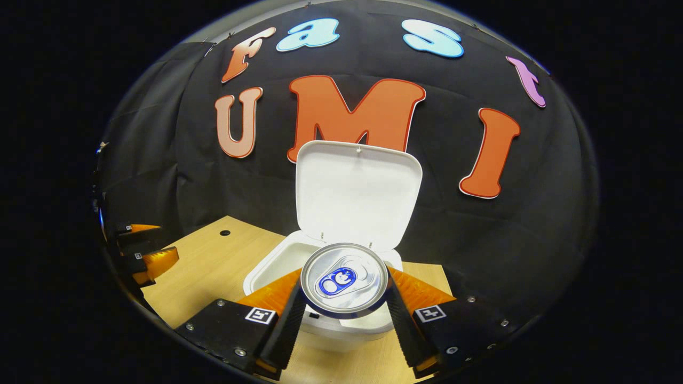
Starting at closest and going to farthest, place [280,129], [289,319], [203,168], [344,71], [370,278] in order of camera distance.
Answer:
[289,319] < [370,278] < [344,71] < [280,129] < [203,168]

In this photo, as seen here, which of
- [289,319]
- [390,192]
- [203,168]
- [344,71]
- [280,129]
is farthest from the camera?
[203,168]

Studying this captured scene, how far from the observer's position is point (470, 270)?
510mm

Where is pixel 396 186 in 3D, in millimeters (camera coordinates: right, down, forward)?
(79, -16, 245)

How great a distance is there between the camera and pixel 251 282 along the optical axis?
6.85 inches

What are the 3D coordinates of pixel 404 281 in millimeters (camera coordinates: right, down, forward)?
(45, 71, 105)

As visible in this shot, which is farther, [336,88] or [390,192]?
[336,88]

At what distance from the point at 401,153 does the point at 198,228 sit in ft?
3.406

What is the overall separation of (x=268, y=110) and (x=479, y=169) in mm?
649

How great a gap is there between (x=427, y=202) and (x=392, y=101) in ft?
1.069

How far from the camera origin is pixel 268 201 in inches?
24.56

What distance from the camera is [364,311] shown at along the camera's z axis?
0.301ft

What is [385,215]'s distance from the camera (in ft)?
0.884

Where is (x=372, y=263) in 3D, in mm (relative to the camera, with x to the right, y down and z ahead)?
(22, 56, 117)

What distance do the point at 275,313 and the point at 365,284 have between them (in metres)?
0.066

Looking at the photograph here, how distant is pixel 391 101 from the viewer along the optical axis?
13.13 inches

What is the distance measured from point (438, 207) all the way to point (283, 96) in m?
0.593

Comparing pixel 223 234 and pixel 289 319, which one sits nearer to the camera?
pixel 289 319

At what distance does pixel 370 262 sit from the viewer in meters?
0.117

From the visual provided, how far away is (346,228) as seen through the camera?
0.966 feet

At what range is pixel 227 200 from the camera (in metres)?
0.726

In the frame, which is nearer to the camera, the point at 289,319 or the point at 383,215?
the point at 289,319

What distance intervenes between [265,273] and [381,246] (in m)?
0.205
